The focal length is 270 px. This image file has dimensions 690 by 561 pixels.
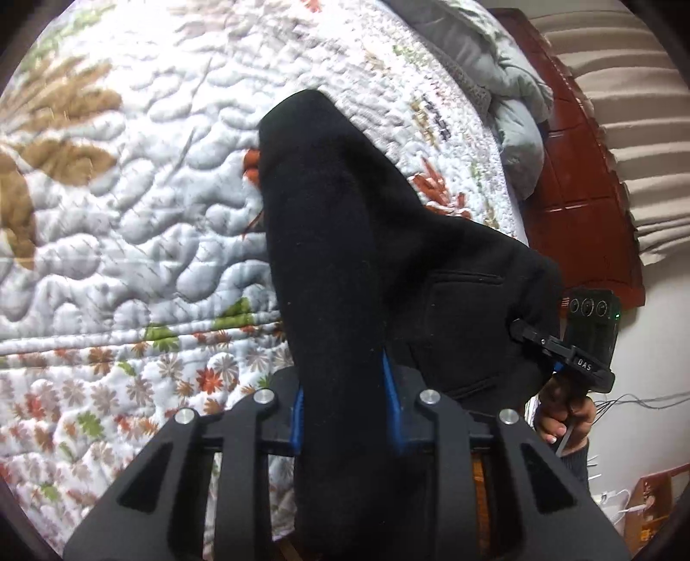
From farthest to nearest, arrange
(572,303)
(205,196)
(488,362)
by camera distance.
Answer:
1. (572,303)
2. (488,362)
3. (205,196)

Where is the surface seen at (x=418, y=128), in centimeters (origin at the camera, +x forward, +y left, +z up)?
(29.2, -9.3, 20.0)

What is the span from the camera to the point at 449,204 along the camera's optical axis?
307 millimetres

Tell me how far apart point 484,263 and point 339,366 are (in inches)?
6.88

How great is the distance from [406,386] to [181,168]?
14.2 centimetres

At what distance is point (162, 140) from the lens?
0.315 ft

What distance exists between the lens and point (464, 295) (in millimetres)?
201

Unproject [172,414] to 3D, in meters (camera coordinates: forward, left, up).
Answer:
(0.092, 0.080, -0.060)

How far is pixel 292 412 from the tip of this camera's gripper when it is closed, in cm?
5.4

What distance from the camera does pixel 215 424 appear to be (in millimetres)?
70

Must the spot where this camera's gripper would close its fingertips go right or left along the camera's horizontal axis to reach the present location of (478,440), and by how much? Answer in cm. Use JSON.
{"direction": "right", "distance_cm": 4.0}

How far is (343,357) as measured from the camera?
0.106 m

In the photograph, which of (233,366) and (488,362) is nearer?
(233,366)

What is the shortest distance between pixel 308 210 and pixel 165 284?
0.075m

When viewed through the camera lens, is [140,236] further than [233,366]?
No

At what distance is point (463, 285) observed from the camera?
7.94 inches

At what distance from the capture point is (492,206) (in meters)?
0.500

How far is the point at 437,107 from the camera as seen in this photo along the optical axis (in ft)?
1.225

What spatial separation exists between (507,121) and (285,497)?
3.230 ft

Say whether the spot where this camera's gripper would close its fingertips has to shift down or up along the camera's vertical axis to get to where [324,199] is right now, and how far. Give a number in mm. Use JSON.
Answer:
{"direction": "up", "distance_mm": 74}

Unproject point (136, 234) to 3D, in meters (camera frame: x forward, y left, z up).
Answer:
(0.090, 0.094, 0.022)

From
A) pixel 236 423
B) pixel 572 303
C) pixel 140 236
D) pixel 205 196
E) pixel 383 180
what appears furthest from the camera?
pixel 572 303

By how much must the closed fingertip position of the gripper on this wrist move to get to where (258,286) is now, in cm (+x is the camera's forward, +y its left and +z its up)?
(0.6, 4.7, 3.3)

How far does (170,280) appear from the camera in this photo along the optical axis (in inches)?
4.02

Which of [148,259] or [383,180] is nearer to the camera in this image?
[148,259]

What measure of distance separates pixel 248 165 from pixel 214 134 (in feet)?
0.094

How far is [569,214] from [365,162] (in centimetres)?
115.7
